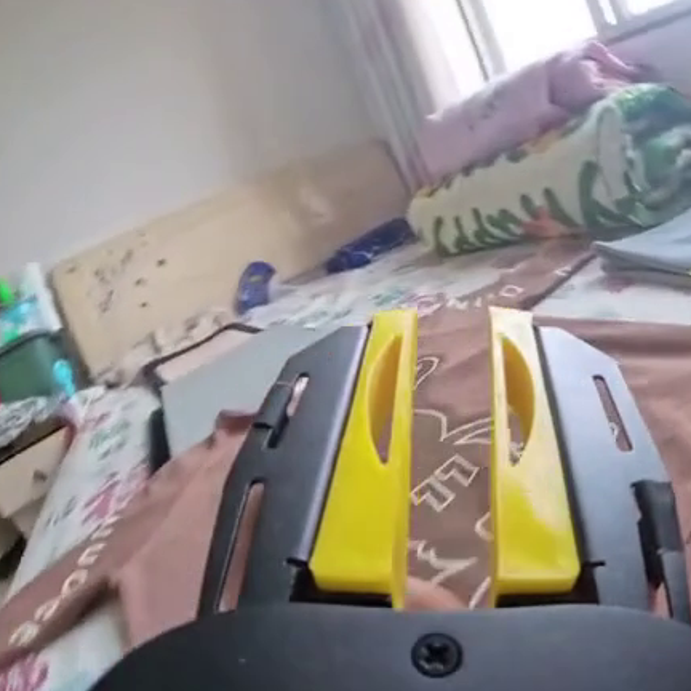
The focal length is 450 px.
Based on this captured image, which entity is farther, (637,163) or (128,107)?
(128,107)

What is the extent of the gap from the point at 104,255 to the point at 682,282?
130.44 inches

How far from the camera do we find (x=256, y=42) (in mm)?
3120

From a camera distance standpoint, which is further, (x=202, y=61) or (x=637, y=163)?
(x=202, y=61)

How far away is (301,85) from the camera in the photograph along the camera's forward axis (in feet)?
10.90

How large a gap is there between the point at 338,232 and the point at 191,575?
10.453 feet

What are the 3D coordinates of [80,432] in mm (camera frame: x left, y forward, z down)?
(1289, 2000, 427)

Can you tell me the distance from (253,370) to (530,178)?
1.24m

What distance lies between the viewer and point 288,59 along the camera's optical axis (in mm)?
3241

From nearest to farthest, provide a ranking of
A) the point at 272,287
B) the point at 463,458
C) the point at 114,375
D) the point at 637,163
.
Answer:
the point at 463,458 → the point at 637,163 → the point at 114,375 → the point at 272,287

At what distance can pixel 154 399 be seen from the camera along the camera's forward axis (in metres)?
1.97

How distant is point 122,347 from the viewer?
9.792 feet

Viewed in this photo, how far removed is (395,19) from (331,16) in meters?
1.11

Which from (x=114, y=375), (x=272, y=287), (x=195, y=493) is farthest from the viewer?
(x=272, y=287)

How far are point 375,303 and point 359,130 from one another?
2.39m

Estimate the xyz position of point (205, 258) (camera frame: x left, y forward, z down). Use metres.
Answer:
(1.035, 3.205, -0.609)

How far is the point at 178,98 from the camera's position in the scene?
302.1 cm

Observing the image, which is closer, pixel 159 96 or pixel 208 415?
pixel 208 415

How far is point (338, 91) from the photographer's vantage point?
343.5 cm

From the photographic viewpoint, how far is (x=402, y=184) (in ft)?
12.05

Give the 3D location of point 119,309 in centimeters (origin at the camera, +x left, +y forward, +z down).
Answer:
(159.6, 299.5, -21.9)

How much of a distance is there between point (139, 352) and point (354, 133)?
2401 millimetres

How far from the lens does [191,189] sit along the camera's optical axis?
10.396 ft
